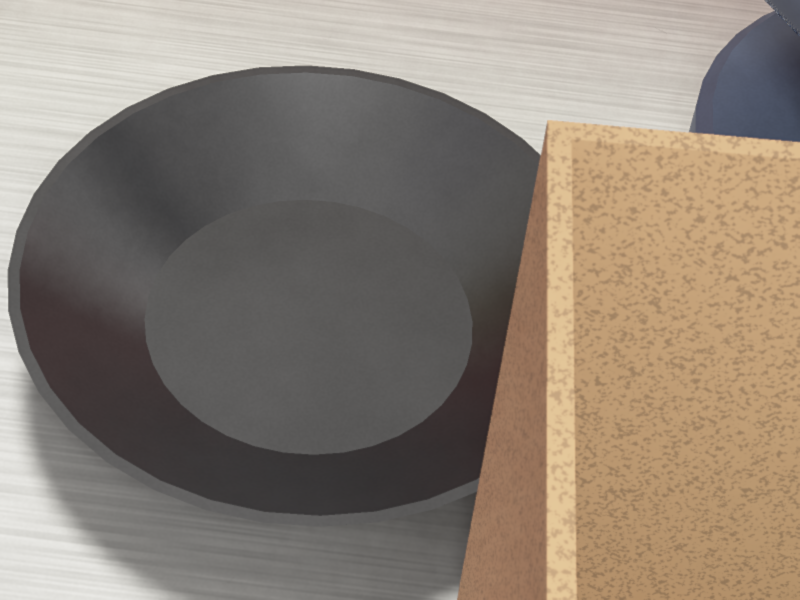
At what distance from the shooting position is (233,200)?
0.528 metres

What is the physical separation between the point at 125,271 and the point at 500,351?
0.334 feet

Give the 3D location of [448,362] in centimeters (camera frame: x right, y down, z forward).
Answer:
(1.3, 1.6, 49.9)

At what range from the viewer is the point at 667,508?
1.321ft

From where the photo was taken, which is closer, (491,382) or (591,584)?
(591,584)

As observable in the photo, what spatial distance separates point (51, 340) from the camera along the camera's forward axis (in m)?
0.475

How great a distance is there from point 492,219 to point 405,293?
0.033 m

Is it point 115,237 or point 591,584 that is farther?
point 115,237

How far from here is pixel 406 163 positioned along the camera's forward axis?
1.751 feet

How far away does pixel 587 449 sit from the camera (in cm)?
38.8

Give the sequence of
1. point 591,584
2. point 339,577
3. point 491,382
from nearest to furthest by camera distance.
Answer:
point 591,584, point 339,577, point 491,382

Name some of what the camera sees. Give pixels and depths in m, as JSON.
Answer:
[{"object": "plate", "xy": [279, 291], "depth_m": 0.510}]

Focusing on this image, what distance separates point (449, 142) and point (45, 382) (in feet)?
0.452

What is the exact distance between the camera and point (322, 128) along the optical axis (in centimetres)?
53.6

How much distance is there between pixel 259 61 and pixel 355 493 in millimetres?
169

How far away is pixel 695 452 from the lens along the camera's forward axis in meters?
0.387

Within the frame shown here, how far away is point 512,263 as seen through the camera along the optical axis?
1.685 feet

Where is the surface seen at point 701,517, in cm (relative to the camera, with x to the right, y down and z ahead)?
(6.4, 4.6, 40.5)
